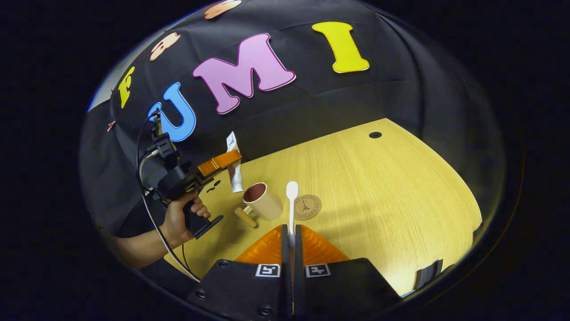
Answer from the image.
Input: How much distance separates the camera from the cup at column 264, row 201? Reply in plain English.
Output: Roughly 328 millimetres from the viewpoint.
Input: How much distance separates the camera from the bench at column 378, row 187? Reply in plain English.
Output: Roughly 297 millimetres from the viewpoint.
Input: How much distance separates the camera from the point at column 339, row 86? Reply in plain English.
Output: Roughly 471 millimetres from the viewpoint.
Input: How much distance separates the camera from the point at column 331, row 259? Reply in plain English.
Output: Roughly 74 millimetres from the viewpoint.
